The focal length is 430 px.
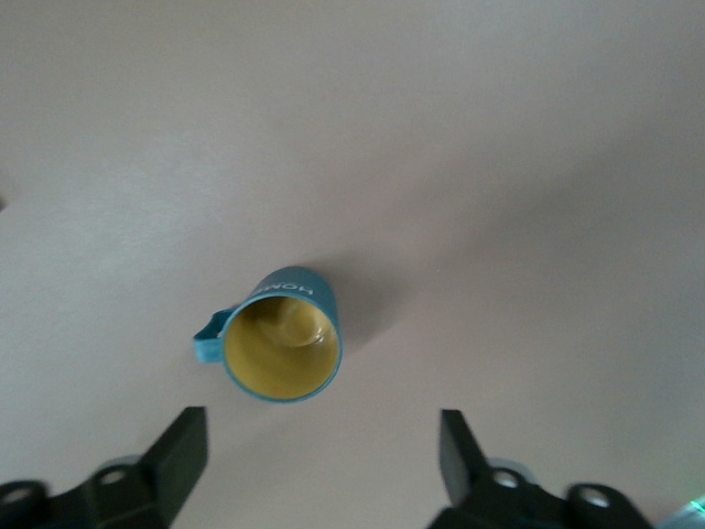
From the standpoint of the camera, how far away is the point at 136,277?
37.1cm

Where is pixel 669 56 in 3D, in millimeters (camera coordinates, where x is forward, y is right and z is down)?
(356, 264, -176)

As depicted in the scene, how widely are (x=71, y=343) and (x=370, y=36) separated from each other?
1.218 ft

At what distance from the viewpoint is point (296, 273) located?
34.9 cm

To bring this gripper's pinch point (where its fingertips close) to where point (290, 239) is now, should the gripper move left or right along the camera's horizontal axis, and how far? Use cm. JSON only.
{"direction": "left", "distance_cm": 4.6}

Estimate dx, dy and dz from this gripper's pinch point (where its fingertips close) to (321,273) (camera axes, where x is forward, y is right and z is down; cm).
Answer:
(21.5, -1.9, -5.3)

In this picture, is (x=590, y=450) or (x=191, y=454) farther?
(x=590, y=450)

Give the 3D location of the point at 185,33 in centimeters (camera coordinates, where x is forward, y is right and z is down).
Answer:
(33.3, -13.4, -18.4)

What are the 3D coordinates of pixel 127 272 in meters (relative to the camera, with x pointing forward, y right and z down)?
(0.370, -0.199, 0.006)

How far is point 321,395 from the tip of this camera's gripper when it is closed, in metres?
0.248

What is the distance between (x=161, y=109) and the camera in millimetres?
344

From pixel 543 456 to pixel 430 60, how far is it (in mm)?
393

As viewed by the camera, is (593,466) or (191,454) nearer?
(191,454)

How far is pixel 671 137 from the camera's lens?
1.213 ft

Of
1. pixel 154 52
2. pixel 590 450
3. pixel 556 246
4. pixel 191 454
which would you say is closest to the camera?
pixel 191 454

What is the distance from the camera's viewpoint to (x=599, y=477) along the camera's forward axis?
0.438 metres

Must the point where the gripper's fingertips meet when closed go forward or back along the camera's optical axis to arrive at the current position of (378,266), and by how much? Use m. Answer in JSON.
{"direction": "forward", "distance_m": 0.216}

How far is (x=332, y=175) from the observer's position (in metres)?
0.362

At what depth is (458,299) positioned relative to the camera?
0.390m

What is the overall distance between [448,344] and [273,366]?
164mm

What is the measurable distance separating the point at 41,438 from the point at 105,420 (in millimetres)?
63

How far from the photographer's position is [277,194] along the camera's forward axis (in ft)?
1.189

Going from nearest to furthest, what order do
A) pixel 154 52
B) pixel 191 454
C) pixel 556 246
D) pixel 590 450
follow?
pixel 191 454 → pixel 154 52 → pixel 556 246 → pixel 590 450

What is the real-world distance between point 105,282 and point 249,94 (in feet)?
0.673

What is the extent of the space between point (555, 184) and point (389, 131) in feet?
0.506

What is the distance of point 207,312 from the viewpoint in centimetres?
38.1

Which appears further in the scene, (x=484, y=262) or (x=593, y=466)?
(x=593, y=466)
